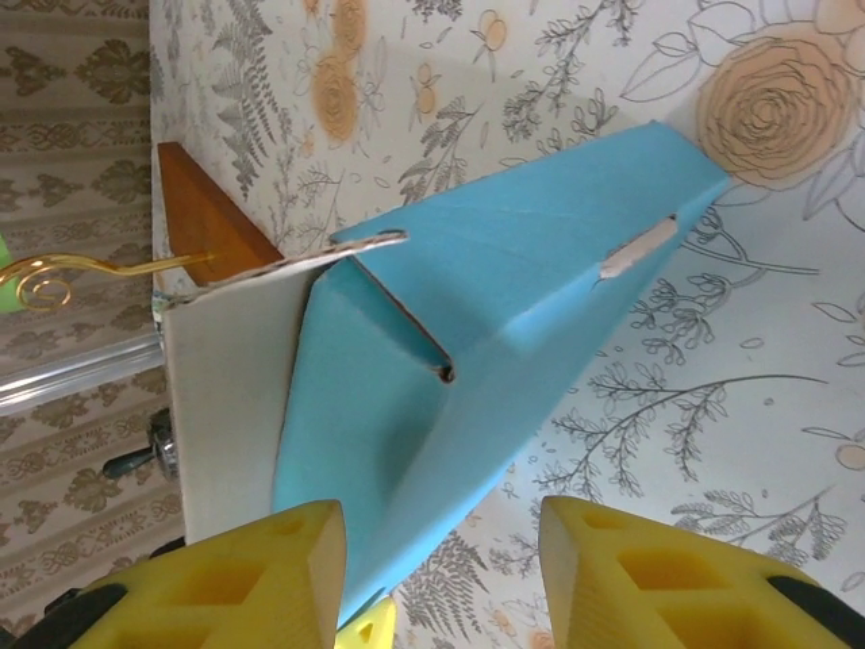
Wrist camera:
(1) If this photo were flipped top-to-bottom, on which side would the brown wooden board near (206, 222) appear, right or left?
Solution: left
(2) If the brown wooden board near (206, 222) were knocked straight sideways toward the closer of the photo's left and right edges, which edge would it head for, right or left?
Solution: left
